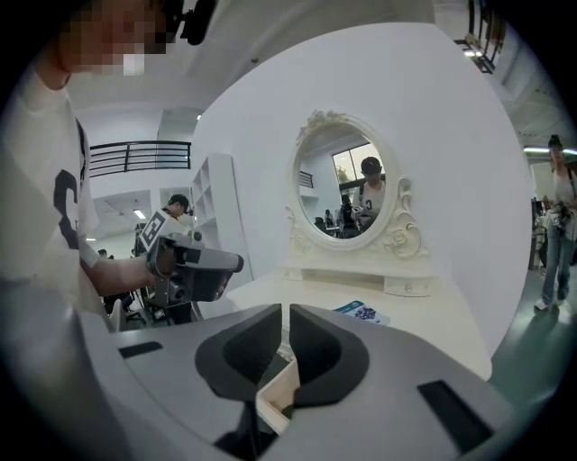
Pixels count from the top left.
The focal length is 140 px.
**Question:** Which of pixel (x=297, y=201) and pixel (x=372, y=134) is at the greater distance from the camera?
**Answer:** pixel (x=297, y=201)

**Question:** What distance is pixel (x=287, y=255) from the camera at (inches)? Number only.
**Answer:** 36.7

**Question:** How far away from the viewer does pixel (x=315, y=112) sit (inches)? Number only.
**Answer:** 21.3

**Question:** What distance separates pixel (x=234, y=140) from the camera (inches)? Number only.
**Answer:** 47.1

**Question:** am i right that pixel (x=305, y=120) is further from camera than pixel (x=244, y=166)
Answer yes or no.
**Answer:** No

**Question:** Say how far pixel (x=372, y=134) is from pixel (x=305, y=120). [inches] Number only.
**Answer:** 15.9

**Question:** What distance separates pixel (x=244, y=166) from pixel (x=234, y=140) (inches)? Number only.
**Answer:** 15.7

